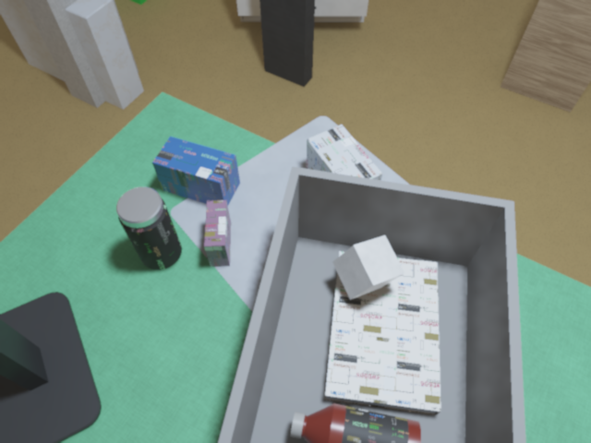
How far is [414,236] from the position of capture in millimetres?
738

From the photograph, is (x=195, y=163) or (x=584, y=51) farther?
(x=584, y=51)

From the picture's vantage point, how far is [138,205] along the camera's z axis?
2.221 ft

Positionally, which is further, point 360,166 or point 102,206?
point 102,206

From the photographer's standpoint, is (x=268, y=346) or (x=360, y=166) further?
(x=360, y=166)

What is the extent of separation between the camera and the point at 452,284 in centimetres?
76.1

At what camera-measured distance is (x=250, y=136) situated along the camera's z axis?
0.937 m

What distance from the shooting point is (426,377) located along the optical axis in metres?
0.660

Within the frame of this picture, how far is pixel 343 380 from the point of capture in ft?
2.157

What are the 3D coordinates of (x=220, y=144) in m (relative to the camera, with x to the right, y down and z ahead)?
(-0.143, -0.147, 0.925)

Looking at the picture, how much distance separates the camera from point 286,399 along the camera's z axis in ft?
2.190

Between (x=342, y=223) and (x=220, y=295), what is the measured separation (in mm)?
219

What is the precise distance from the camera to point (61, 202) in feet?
2.797

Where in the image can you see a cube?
(367, 267)

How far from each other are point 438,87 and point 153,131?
153.8 cm

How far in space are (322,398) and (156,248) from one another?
0.321 m

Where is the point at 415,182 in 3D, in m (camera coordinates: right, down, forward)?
(0.452, -0.148, 1.840)

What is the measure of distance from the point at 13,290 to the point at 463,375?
27.18 inches

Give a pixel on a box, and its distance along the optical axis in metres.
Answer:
[218, 233], 0.737 metres
